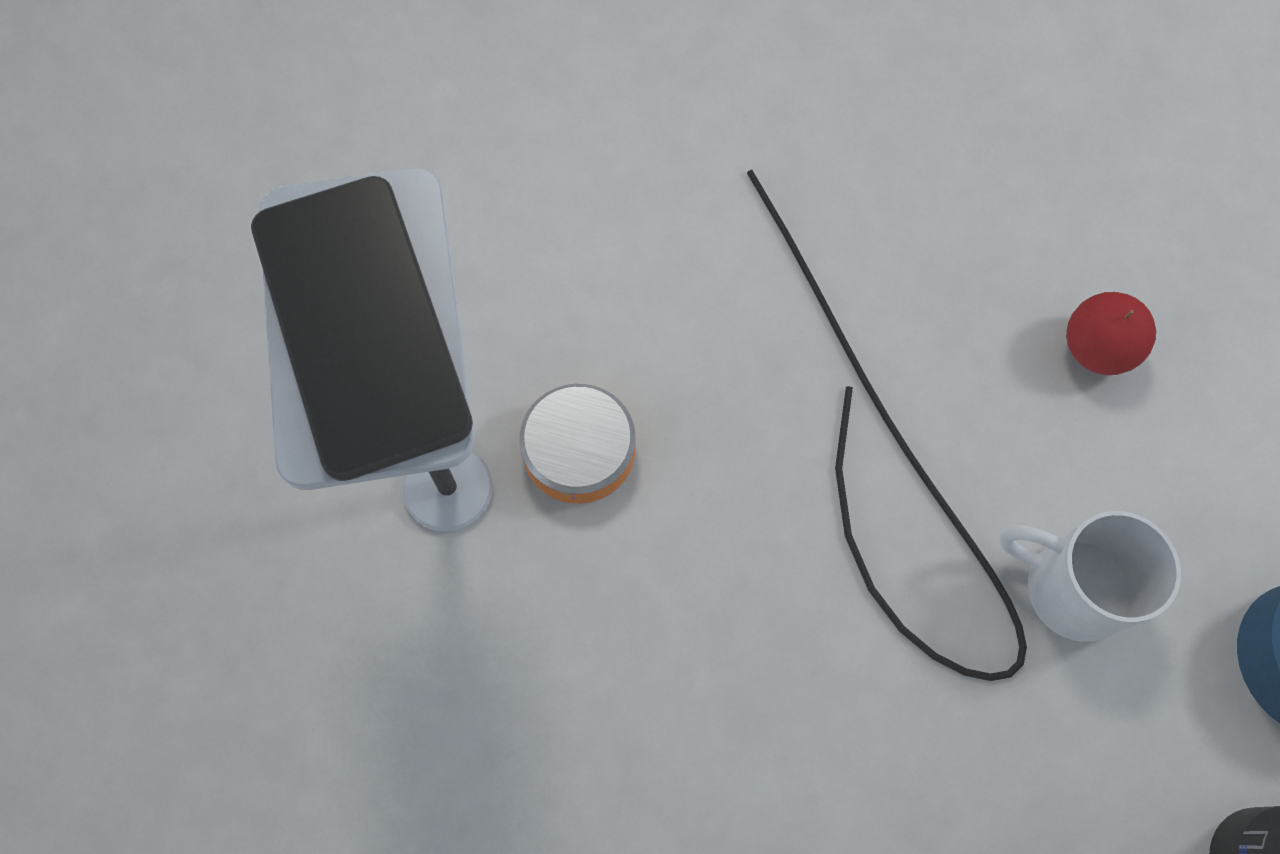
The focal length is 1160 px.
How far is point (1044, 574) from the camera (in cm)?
81.1
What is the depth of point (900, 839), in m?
0.79
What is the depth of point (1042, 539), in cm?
78.4
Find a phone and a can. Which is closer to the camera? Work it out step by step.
Phone: at (360, 328), depth ≈ 56.9 cm
Can: at (578, 443), depth ≈ 84.1 cm
Comparison: 56.9 < 84.1
Closer to the camera: phone
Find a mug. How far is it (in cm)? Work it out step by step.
Location: (1103, 568)
Edges: (1028, 587), (1179, 564)
Size in the image = √((1179 − 1028)² + (587 − 564)²) = 153 px
Physical size ≈ 10.1 cm
Depth = focal length × physical size / size in the image = 1160 × 10.1 / 153 = 76.6 cm
